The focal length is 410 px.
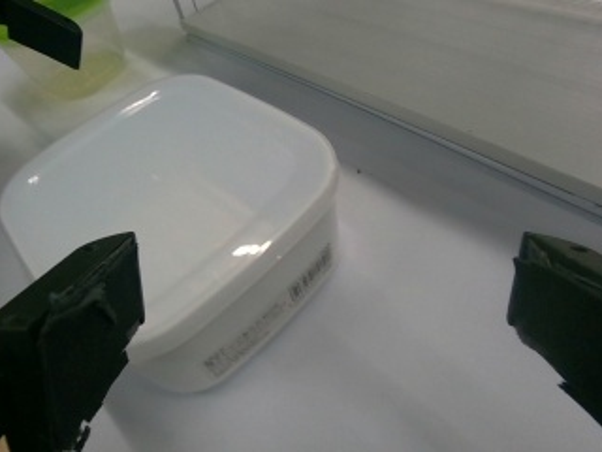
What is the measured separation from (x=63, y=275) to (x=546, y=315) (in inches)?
3.53

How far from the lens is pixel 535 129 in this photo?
0.210m

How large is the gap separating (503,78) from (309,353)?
19.0 cm

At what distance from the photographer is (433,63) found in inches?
10.12

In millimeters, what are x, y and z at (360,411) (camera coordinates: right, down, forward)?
(23, 72, 159)

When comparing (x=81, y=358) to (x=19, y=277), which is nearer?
(x=81, y=358)

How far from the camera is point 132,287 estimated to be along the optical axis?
0.275 ft

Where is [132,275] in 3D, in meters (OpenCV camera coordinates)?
(-0.035, 0.010, 0.084)

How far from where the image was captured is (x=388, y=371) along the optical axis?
0.547 feet

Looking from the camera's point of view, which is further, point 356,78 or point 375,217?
point 356,78

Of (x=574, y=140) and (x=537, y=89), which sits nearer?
(x=574, y=140)

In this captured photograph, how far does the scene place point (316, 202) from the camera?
149 mm

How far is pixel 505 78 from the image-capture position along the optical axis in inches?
9.37

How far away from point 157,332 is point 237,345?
0.045m

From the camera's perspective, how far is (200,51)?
1.132 feet

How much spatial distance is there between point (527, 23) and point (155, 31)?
31.4 cm

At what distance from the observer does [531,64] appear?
0.241 meters
